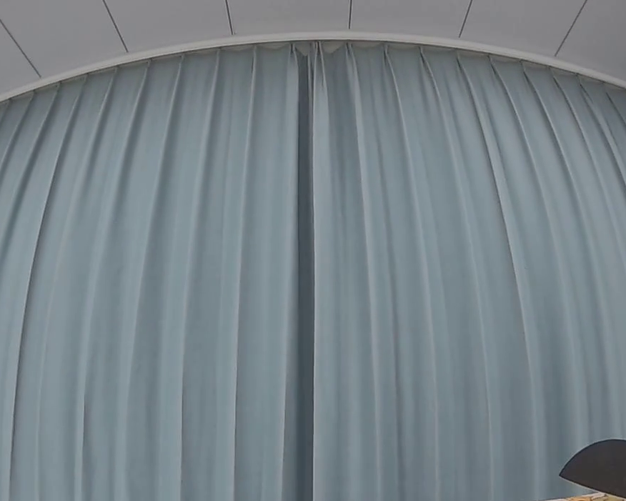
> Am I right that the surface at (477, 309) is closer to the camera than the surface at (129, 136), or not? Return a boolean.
true
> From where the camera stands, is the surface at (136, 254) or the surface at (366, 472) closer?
The surface at (366, 472) is the nearer one.
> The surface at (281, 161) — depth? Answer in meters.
1.62 m from the camera.
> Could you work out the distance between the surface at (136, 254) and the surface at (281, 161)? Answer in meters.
My estimate is 0.71 m.
